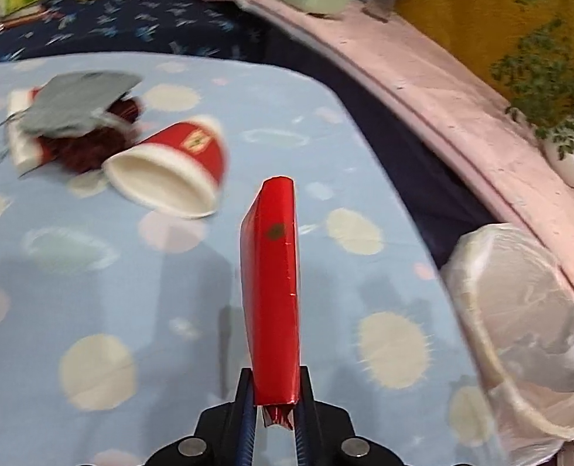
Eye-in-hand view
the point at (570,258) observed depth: 38.3 centimetres
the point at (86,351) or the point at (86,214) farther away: the point at (86,214)
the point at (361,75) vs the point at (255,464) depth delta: 37.6 centimetres
